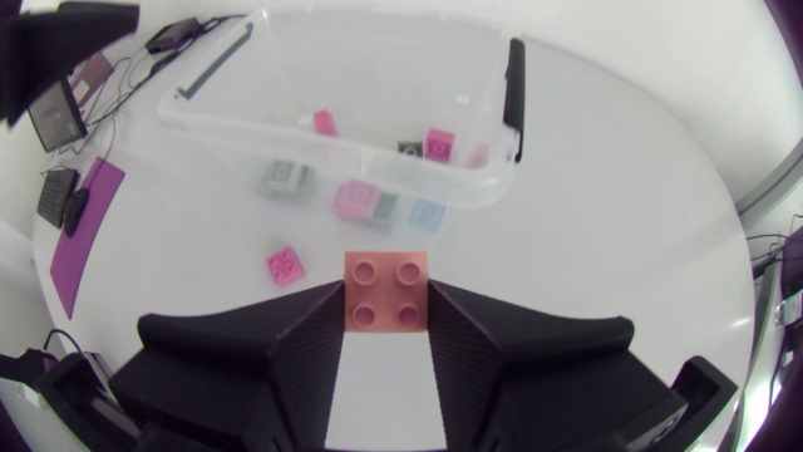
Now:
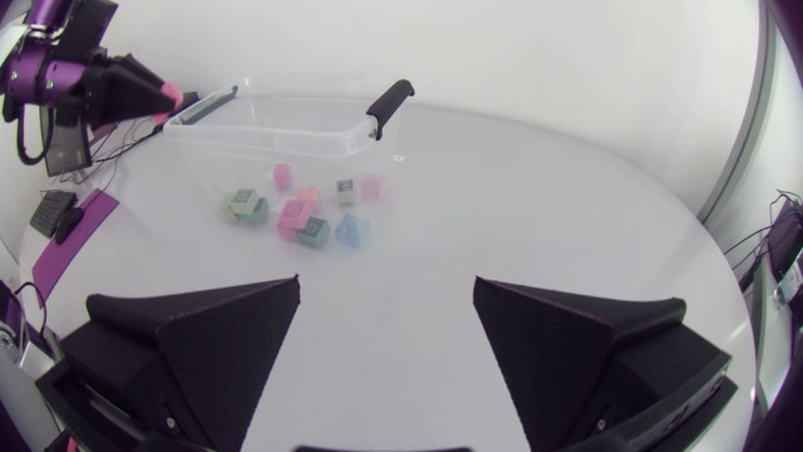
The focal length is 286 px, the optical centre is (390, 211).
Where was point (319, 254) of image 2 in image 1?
[386, 236]
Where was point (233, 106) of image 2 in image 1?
[250, 48]
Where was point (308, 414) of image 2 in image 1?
[395, 423]
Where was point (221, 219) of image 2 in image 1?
[253, 190]
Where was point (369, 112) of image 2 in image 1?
[506, 119]
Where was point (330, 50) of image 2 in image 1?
out of view
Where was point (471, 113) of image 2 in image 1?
[531, 39]
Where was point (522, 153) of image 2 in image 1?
[592, 102]
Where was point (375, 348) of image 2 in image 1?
hidden
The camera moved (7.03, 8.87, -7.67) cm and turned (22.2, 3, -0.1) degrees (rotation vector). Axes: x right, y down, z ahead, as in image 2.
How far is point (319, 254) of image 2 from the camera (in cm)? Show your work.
Same point in image 1: (386, 236)
Lens distortion: small
Corrected for the turn = (386, 236) rotated by (-22.2, -3, 0.1) degrees = (369, 358)
Disparity in y = 358 - 254 = 104 px
Pixels from centre = 358 - 211 = 147 px
Depth = (focal length × move down - pixels from centre × move ahead) / disparity = (286 × 8.87 - 147 × (-7.67)) / 104 = (2536.82 - (-1127.49)) / 104 = 3664.31 / 104 = 35.2 cm
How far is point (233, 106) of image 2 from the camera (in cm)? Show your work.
Same point in image 1: (250, 48)
Lens distortion: too large to triangulate
Depth by eye ≈ 37.7 cm
